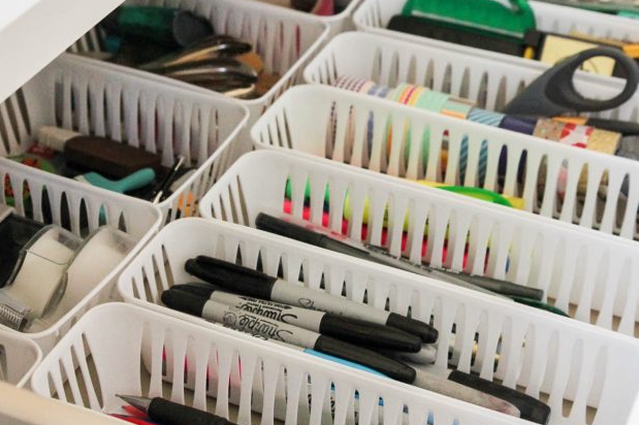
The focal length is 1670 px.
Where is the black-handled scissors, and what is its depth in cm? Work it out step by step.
Location: (567, 94)
Edges: (505, 105), (638, 78)
Apparent size = sqrt((638 - 505)^2 + (105 - 78)^2) = 136 px
True size: about 8.1 cm
Depth = focal length * true size / apparent size = 1670 * 8.1 / 136 = 99.5 cm
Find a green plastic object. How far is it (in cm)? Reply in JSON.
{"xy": [473, 6], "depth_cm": 109.7}
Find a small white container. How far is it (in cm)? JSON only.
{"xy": [357, 411], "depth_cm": 84.2}
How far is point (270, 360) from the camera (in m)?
0.818
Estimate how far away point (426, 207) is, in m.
0.918
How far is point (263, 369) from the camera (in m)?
0.826
